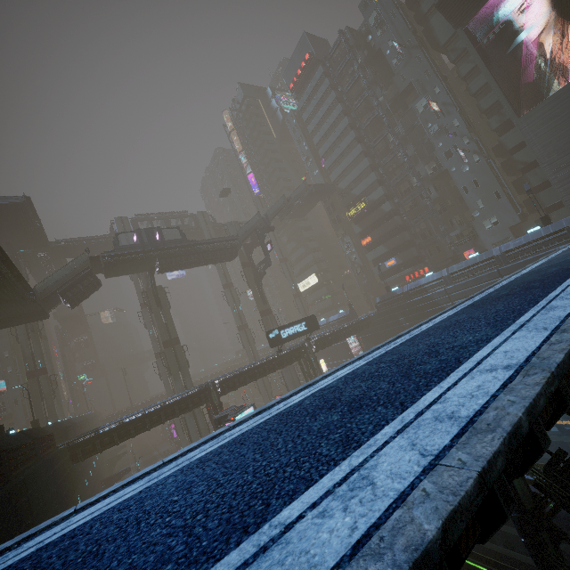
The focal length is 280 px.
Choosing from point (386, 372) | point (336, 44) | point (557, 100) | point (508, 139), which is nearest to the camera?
point (386, 372)

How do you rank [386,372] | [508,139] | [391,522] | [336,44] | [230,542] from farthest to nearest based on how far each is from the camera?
[336,44]
[508,139]
[386,372]
[230,542]
[391,522]

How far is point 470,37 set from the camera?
43625mm

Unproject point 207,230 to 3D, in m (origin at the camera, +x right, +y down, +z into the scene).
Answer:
(-16.59, -11.80, 61.38)

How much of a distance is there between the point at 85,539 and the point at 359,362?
18.7 feet

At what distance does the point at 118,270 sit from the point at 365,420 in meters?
40.1

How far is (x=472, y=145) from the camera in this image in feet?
131

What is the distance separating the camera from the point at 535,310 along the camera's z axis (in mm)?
5188

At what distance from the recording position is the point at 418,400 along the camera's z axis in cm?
322

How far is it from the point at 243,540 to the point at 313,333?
58.0 meters

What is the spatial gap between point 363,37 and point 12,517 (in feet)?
239

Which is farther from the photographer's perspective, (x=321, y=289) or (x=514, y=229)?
(x=321, y=289)

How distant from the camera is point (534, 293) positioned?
6.88 m

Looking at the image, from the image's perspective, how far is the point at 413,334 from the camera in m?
7.98

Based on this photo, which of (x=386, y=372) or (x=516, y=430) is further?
(x=386, y=372)

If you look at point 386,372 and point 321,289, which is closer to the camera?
point 386,372

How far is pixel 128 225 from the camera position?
52.9 meters

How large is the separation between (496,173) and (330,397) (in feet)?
159

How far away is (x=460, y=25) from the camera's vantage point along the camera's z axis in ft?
121

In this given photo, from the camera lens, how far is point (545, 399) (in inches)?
93.2

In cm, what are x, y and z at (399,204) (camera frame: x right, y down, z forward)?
(1960, -1380, 4881)

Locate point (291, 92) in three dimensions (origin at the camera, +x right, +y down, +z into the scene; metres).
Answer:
(1.43, -41.29, 61.03)

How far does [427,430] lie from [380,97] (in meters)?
59.7
